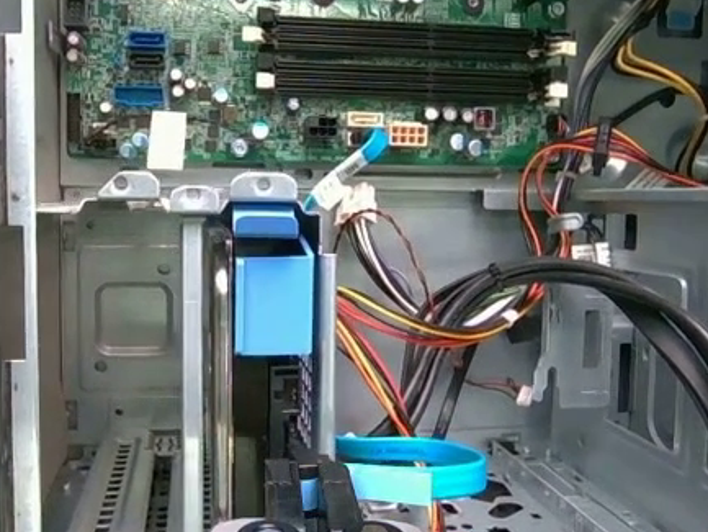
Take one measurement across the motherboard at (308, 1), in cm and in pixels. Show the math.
Actual size ≈ 24.2 cm
Edge pixels: (64, 1), (566, 1)
Size in pixels = 566 - 64 = 502 px
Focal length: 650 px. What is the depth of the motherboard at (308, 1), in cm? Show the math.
Distance = focal length * actual size / size in pixels = 650 * 24.2 / 502 = 31.3 cm
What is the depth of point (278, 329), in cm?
17.0
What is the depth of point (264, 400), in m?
0.176
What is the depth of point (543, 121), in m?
0.324
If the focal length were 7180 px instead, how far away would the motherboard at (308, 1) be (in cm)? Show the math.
Distance = focal length * actual size / size in pixels = 7180 * 24.2 / 502 = 346.1 cm
